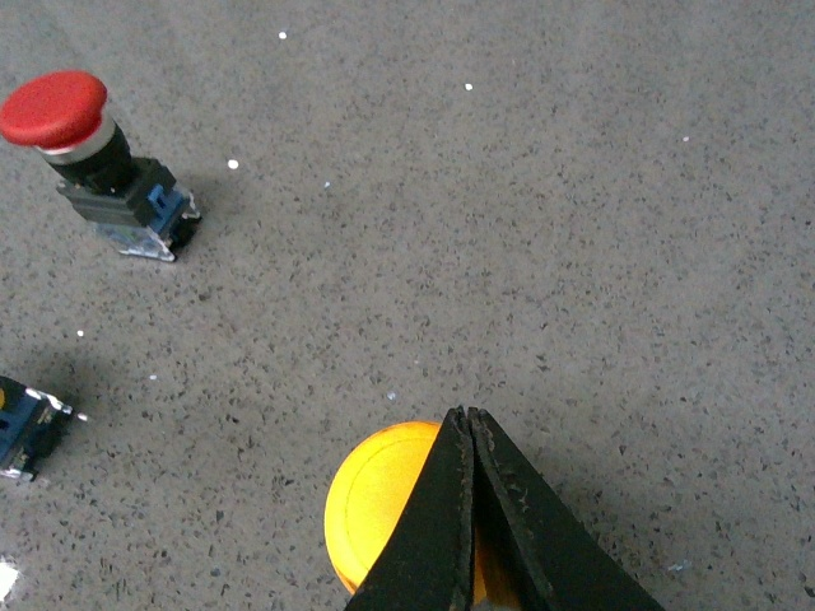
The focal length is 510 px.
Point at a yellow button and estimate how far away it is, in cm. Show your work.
Pixel: (372, 486)
Endpoints: (333, 564), (404, 422)
Apparent size = sqrt((404 - 333)^2 + (564 - 422)^2) = 159 px
True size ≈ 3.0 cm
Depth = focal length * true size / apparent size = 510 * 3.0 / 159 = 9.6 cm
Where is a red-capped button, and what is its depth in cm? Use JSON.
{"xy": [52, 113], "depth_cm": 18.3}
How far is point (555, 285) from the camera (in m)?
0.209
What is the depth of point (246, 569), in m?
0.168
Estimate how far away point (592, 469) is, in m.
0.171
